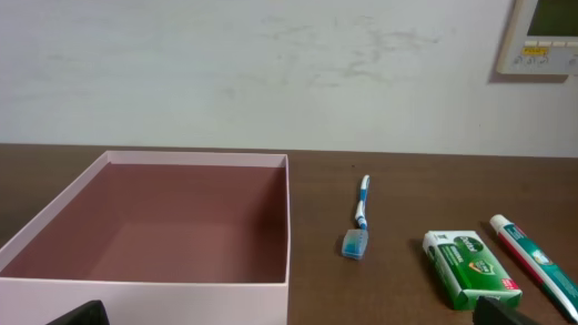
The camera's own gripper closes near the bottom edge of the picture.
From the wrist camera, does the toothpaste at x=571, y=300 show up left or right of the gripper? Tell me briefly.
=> My answer: right.
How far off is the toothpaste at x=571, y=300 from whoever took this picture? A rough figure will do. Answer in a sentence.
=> It's 32 centimeters away.
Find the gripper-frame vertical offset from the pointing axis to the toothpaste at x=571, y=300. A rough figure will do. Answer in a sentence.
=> Shift 15 centimeters down.
